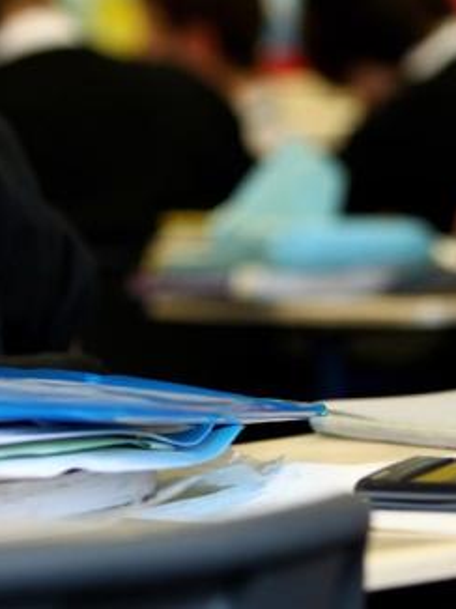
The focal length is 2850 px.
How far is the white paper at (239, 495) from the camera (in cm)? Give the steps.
Opposite edges: (131, 513), (373, 464)
Physical size: about 14.1 cm
Size in pixels = sqrt((373 - 131)^2 + (513 - 464)^2) = 247 px
Distance from the camera = focal length * physical size / size in pixels = 2850 * 14.1 / 247 = 162.7 cm
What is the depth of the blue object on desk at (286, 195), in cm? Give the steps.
Opposite edges: (212, 216), (346, 180)
Physical size: about 17.0 cm
Size in pixels = sqrt((346 - 212)^2 + (216 - 180)^2) = 139 px
Distance from the camera = focal length * physical size / size in pixels = 2850 * 17.0 / 139 = 348.6 cm
